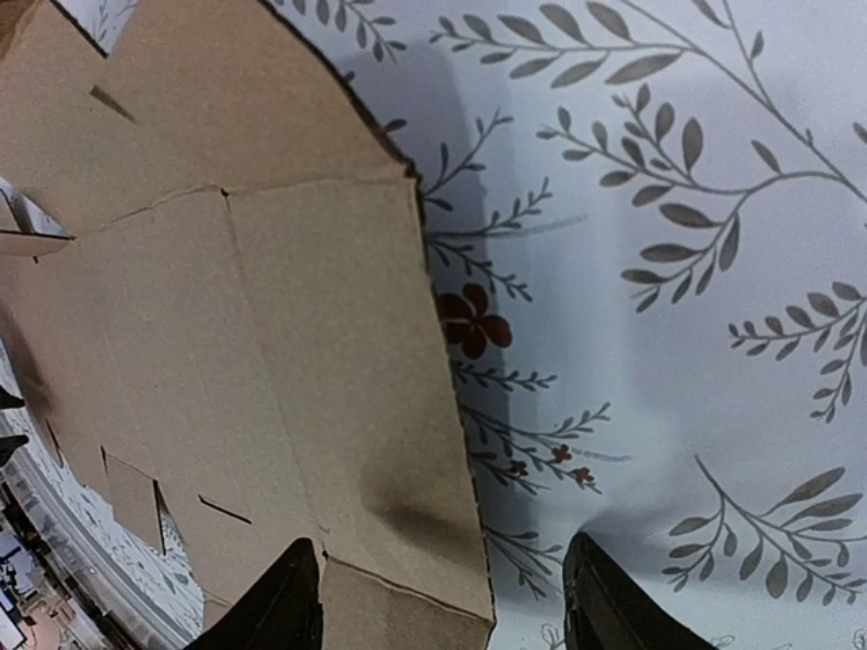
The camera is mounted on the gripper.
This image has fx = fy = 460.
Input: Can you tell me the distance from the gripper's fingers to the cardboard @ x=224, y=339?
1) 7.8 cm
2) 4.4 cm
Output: 1
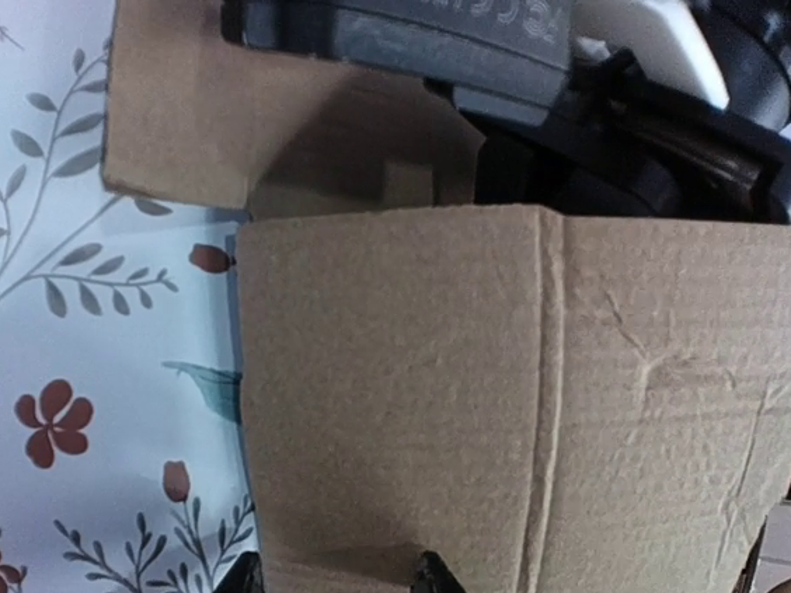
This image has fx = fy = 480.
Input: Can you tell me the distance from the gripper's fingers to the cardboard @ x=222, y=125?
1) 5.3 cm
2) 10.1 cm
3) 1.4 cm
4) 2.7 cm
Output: 2
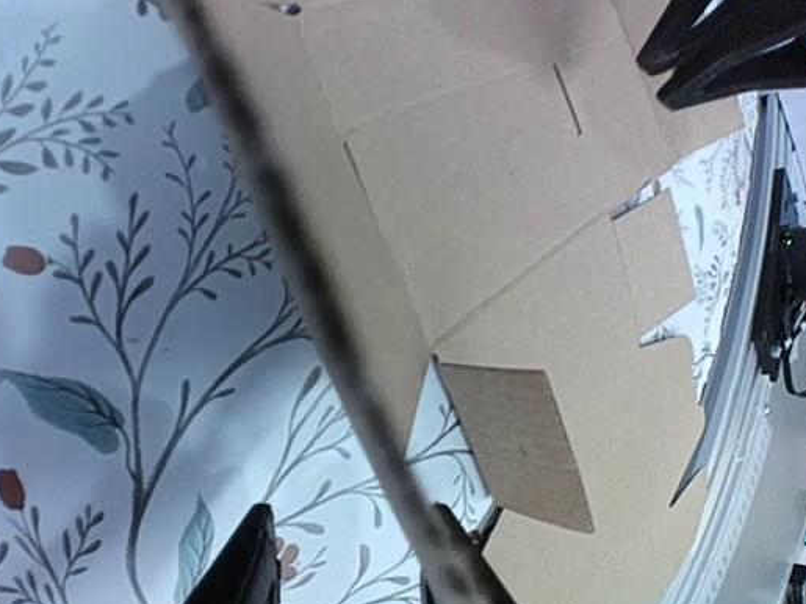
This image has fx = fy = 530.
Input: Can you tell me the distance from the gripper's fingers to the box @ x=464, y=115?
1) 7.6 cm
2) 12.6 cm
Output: 2
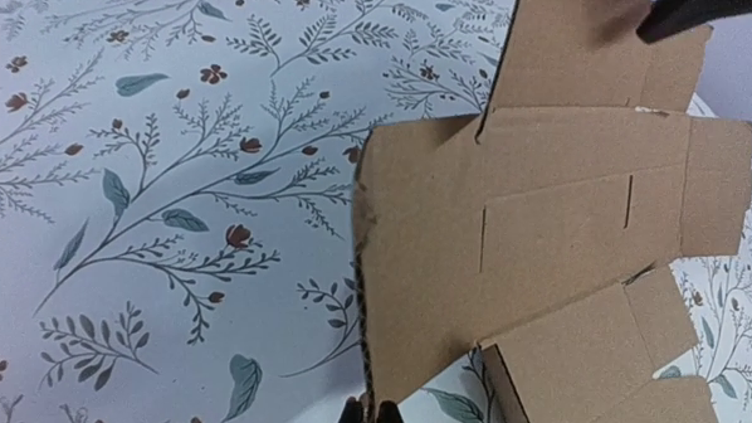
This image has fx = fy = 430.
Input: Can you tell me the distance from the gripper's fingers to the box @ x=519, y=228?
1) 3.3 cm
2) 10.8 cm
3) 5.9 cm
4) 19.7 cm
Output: 2
